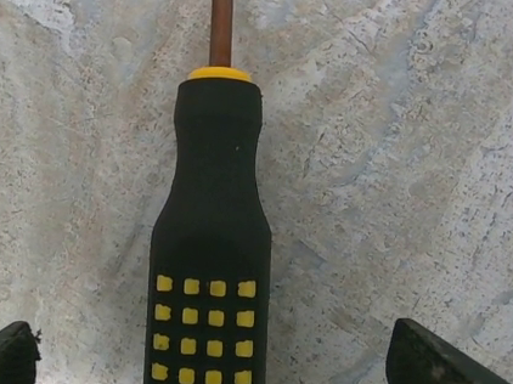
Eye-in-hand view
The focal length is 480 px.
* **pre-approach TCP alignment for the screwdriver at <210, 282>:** Left 0.1 centimetres, up 1.6 centimetres.
